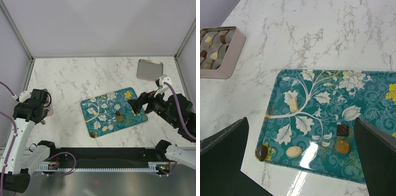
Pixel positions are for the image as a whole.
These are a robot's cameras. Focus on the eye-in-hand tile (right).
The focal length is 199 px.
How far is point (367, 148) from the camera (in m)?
0.118
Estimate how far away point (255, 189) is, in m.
0.477
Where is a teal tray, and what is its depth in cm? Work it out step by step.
Position in the image: (380, 121)
Opposite edges: (338, 178), (342, 70)
Span in the image = sqrt((342 - 338)**2 + (178 - 70)**2) = 108 px
Real span ~ 26.7 cm
Distance = focal length * real span / span in the image = 199 * 26.7 / 108 = 49.2 cm
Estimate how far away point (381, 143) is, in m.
0.096
